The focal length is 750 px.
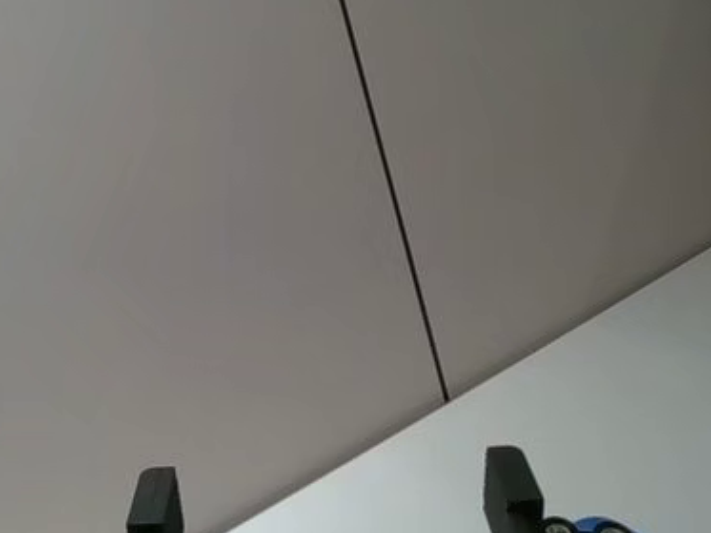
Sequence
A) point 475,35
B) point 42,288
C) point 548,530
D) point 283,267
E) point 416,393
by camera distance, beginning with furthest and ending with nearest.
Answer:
1. point 416,393
2. point 475,35
3. point 283,267
4. point 42,288
5. point 548,530

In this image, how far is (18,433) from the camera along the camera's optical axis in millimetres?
458

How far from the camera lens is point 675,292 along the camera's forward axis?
0.698 metres

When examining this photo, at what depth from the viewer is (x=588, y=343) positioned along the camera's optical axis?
2.144 ft

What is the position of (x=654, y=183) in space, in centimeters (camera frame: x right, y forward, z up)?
(27.3, 70.5, 7.7)

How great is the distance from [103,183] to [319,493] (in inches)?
10.58

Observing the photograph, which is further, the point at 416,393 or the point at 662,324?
the point at 662,324

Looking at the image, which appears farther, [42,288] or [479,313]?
[479,313]

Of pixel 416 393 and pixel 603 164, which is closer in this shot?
pixel 416 393

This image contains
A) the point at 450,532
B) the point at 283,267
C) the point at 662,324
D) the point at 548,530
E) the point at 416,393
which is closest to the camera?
the point at 548,530

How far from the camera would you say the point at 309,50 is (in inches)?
19.97

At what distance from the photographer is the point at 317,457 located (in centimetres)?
57.5

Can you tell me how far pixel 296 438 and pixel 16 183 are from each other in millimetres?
272

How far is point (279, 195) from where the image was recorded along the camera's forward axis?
51.7cm

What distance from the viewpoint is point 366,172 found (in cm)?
54.9

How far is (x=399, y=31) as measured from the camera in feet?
1.770

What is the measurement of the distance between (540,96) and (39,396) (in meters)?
0.440

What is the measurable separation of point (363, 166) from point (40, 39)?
23.5cm

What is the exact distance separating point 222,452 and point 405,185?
23.6cm

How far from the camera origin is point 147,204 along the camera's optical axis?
47.2 cm

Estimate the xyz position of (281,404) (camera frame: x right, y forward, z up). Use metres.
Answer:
(-0.055, 0.551, -0.100)

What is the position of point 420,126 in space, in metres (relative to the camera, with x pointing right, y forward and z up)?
(0.048, 0.565, 0.105)

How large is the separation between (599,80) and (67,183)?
44.5 centimetres
